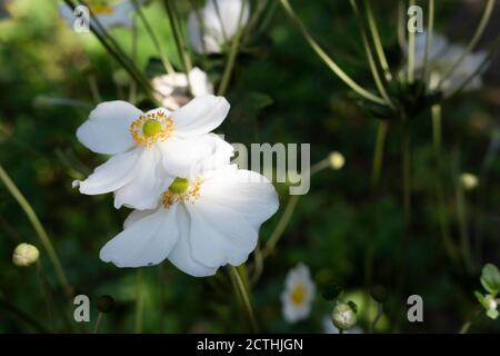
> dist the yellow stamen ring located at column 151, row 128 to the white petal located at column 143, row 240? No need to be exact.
about 2 inches
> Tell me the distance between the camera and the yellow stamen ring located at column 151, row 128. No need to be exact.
about 15 inches
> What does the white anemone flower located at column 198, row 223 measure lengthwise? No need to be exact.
about 3 inches
